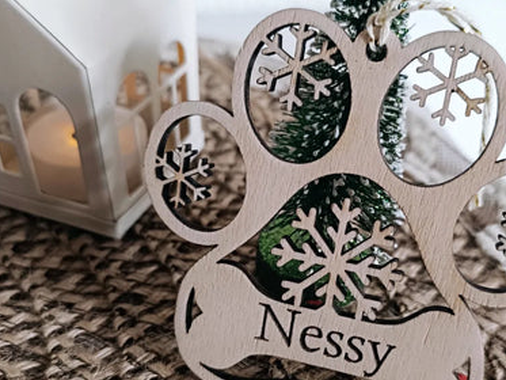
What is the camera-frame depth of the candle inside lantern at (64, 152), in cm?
18.3
